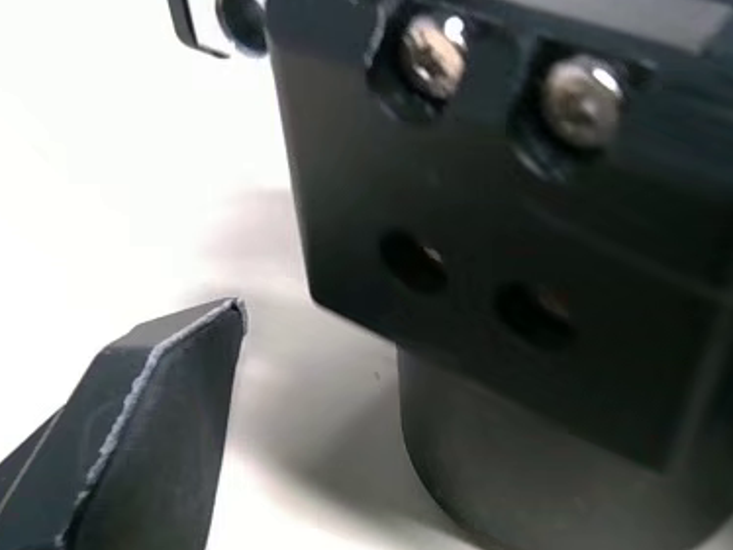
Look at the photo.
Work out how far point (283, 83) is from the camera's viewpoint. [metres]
0.064 metres

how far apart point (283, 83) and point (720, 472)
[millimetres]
56 millimetres

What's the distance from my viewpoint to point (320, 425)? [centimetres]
10.2 centimetres

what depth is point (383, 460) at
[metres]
0.099 metres

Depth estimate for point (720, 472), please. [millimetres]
73 millimetres

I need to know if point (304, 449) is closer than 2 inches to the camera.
No

